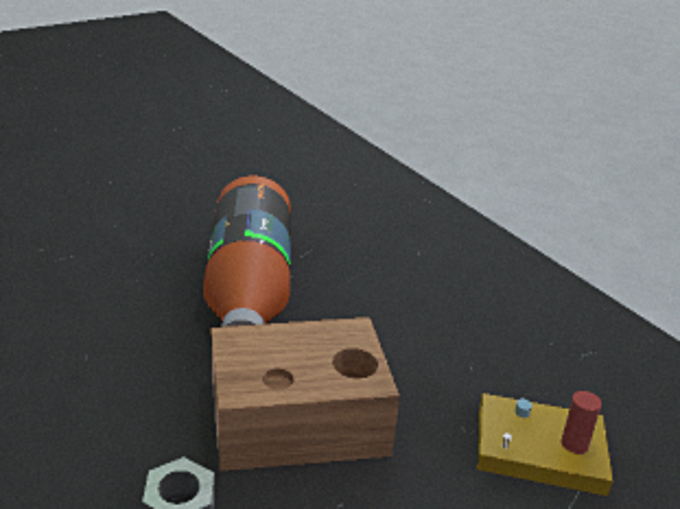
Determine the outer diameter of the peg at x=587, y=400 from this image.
roughly 0.017 m

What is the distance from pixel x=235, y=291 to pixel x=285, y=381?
roughly 0.095 m

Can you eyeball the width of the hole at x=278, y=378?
roughly 0.020 m

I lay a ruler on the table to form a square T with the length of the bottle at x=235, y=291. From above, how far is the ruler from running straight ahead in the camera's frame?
roughly 87 deg

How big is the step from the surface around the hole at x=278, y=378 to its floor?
roughly 0.007 m

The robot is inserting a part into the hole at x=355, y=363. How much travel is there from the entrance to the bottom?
roughly 0.023 m

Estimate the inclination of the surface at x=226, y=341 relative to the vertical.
roughly 90 deg

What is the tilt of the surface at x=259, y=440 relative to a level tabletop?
roughly 90 deg

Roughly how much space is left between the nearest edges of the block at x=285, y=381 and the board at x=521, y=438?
roughly 0.053 m

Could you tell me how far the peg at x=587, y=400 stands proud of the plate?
roughly 0.037 m

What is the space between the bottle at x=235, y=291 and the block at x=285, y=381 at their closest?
roughly 0.008 m

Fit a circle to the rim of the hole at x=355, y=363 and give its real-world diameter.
roughly 0.029 m

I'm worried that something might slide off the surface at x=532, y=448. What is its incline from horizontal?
roughly 0 deg

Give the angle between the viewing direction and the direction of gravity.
roughly 57 deg

